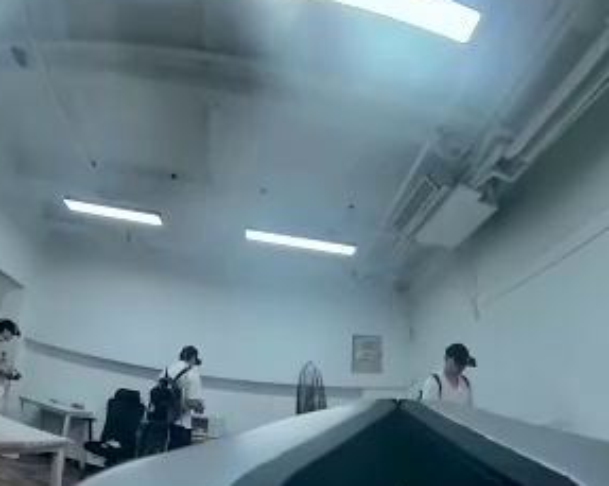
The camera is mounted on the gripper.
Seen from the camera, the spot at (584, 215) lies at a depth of 1.80 m.
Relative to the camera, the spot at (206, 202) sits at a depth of 4.24 m.
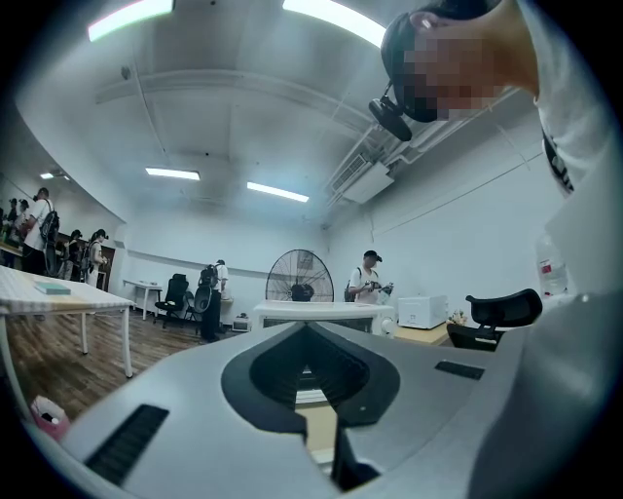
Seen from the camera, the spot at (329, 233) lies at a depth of 4.67 m.
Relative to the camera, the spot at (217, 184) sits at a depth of 3.13 m.
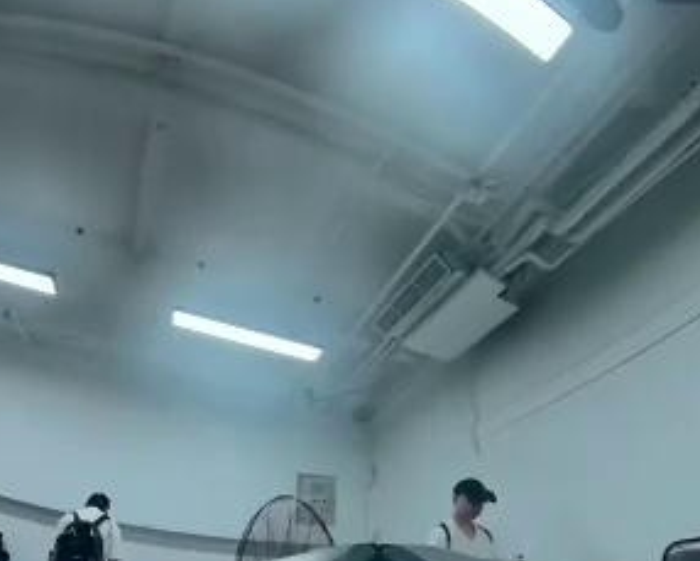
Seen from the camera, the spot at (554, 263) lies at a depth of 2.20 m.
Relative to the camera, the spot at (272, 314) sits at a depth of 3.65 m.
